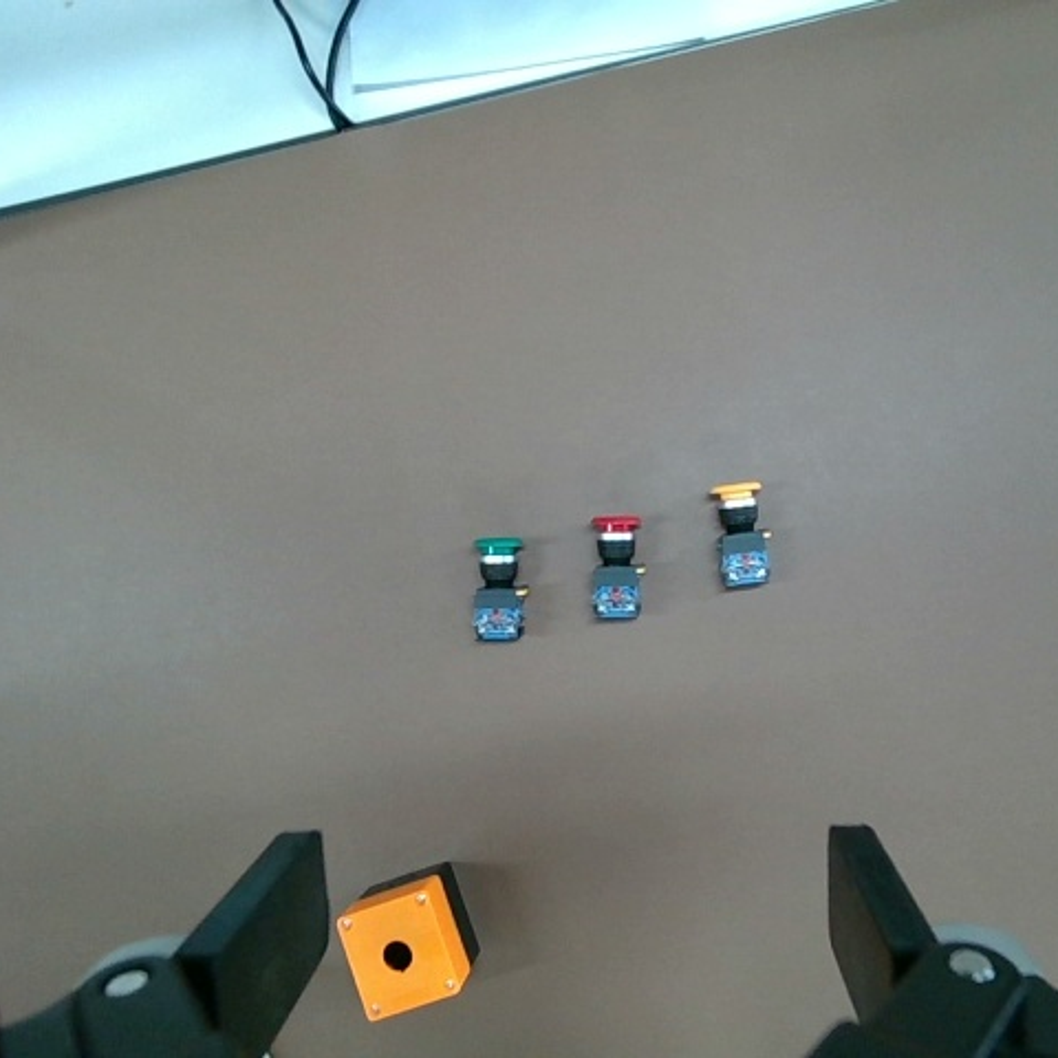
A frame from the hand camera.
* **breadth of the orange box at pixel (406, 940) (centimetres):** 8.6
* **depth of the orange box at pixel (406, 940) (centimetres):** 61.1
